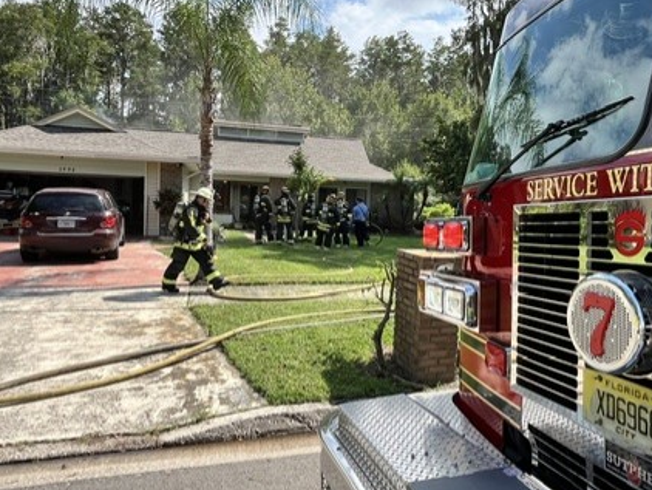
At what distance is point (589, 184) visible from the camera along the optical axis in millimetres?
1554

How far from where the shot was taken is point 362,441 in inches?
77.3

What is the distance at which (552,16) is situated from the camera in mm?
2071

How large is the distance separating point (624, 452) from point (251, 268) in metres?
10.5

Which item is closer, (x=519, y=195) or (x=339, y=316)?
(x=519, y=195)

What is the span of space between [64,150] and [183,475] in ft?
55.3

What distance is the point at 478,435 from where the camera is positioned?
6.71ft

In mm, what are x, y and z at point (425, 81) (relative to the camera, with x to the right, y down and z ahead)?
(11353, -18581, 63880)

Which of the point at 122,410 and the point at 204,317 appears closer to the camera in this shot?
the point at 122,410

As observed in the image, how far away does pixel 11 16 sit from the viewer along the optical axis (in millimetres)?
50384

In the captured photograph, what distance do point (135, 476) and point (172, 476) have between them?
0.22 m

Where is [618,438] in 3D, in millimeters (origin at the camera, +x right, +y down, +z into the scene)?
(737, 486, 1401)

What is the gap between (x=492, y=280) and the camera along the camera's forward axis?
6.74ft

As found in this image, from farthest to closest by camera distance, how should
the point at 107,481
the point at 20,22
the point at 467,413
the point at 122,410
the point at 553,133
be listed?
the point at 20,22 → the point at 122,410 → the point at 107,481 → the point at 467,413 → the point at 553,133

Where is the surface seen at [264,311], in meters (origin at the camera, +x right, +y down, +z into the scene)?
(-0.78, 0.87, 7.59)

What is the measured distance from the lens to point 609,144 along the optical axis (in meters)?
1.57

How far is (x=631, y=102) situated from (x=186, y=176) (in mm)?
21672

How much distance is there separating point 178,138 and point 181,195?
7523mm

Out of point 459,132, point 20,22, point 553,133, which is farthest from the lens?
point 20,22

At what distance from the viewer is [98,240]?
1244cm

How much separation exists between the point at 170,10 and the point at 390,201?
672 inches

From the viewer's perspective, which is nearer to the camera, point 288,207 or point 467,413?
point 467,413

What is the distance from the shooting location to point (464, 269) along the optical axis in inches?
90.8
